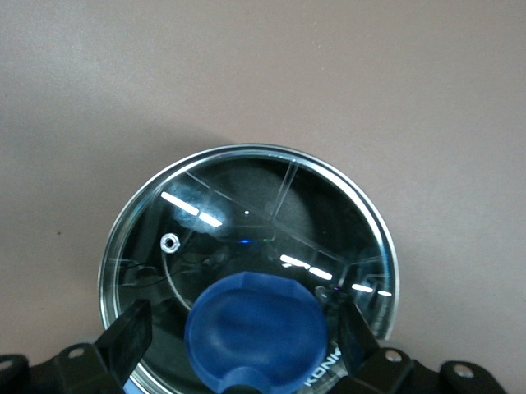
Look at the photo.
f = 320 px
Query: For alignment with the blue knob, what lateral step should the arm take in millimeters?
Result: Right: 6 mm
